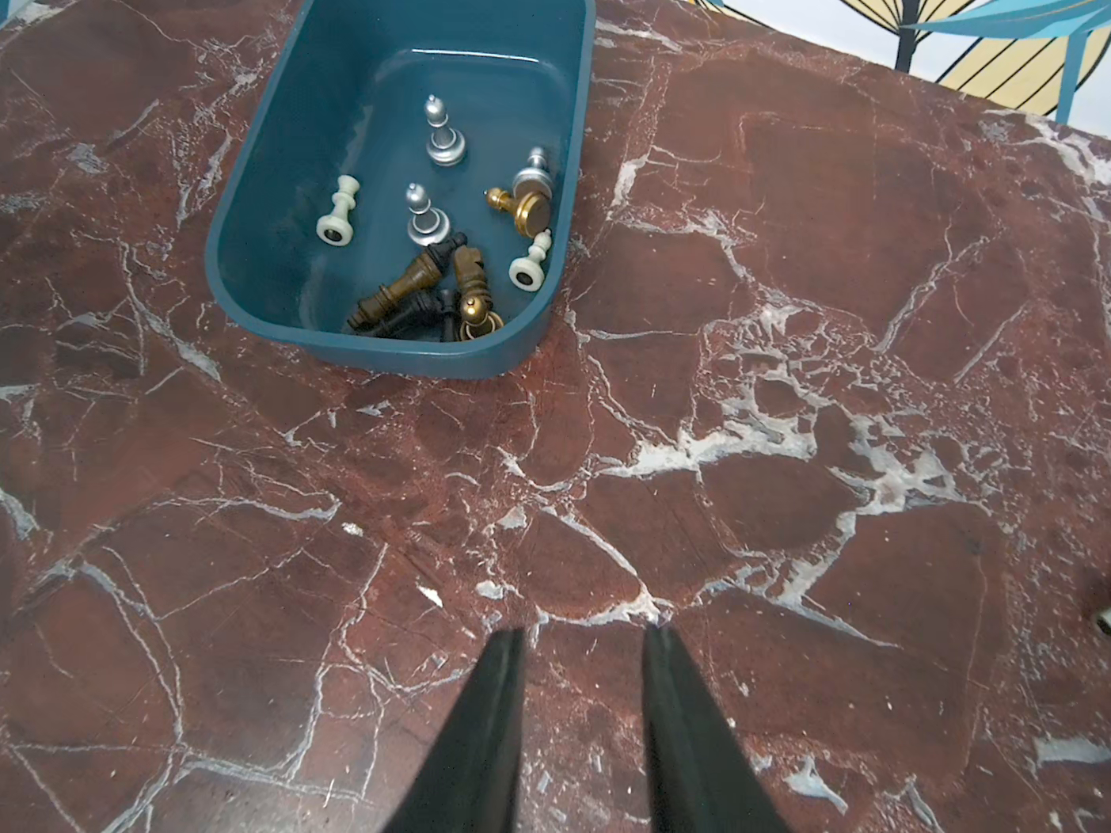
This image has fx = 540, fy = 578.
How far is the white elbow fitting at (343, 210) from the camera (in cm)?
31.6
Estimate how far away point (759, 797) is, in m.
0.061
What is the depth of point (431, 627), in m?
0.247
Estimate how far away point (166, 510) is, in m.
0.266
